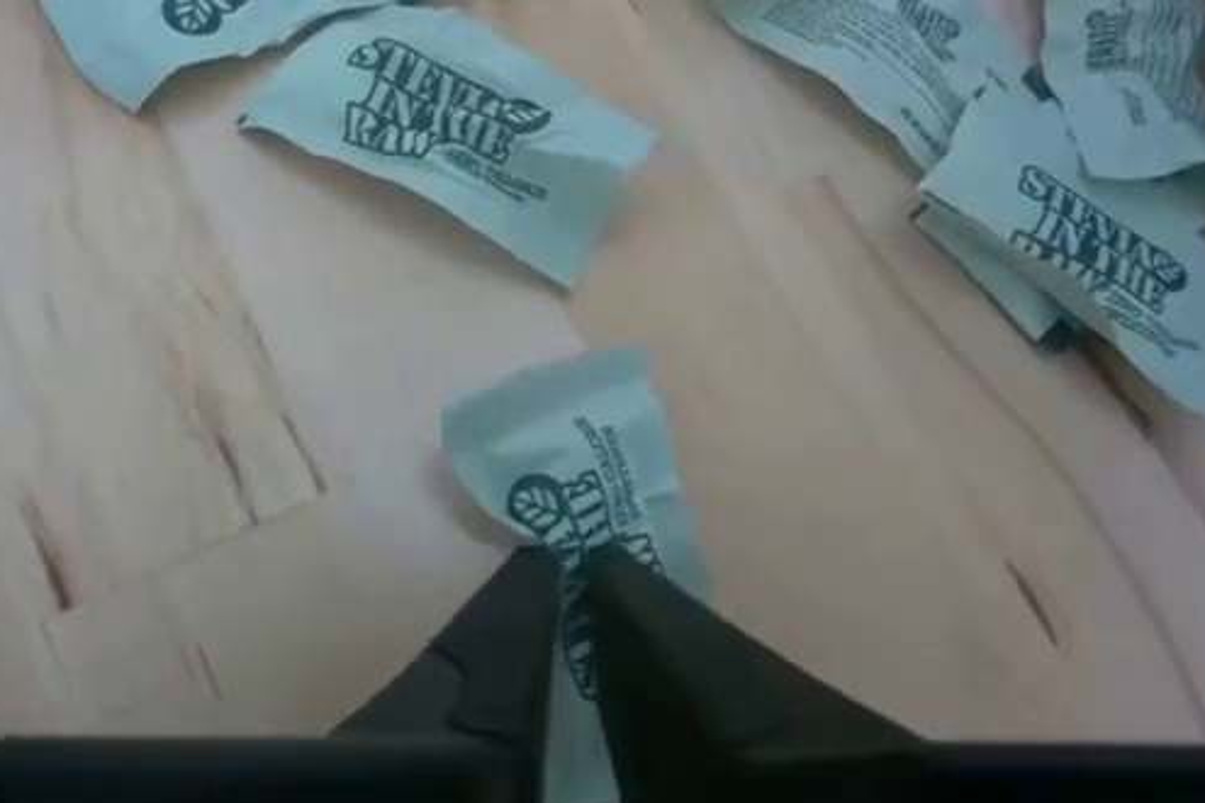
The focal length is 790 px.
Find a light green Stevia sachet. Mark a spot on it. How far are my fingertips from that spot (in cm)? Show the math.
Where the fingertips would meet: pixel (572, 576), depth: about 10.9 cm
Light green Stevia sachet: pixel (407, 96), depth: about 12.2 cm
Forward = object depth - fingertip depth = 12.2 - 10.9 = 1.3 cm
Right of the fingertips: about -2.4 cm
Down from the fingertips: about -7.2 cm
Straight-line distance = sqrt(forward^2 + right^2 + down^2) = sqrt(1.3^2 + (-2.4)^2 + (-7.2)^2) = 7.7 cm
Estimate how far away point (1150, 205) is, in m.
0.134
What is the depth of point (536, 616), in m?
0.083
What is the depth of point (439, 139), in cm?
12.1
